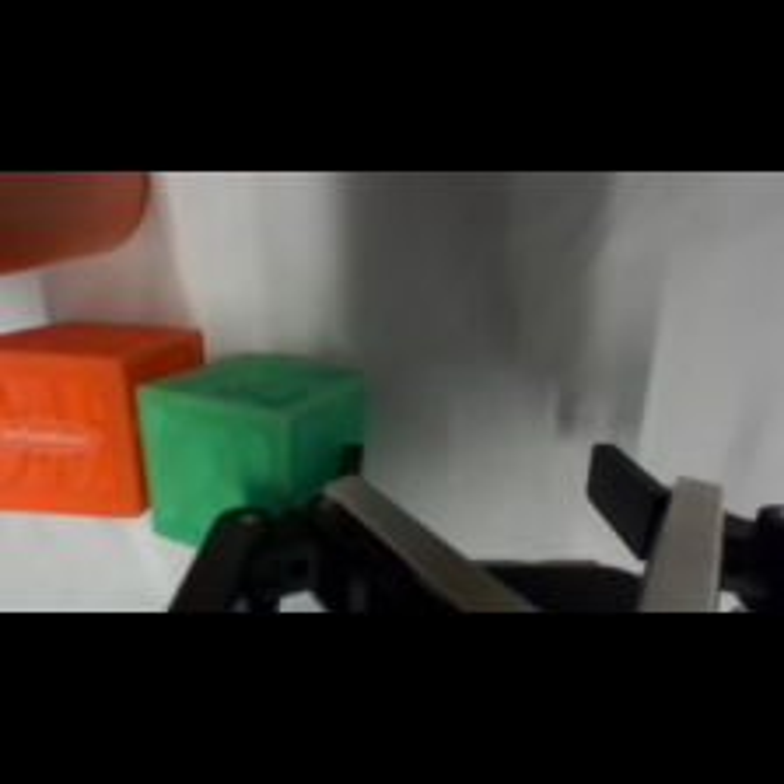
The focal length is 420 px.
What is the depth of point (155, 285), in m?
0.171
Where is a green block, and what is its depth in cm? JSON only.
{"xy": [267, 435], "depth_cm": 12.6}
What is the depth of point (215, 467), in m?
0.132
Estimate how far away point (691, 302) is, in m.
0.175
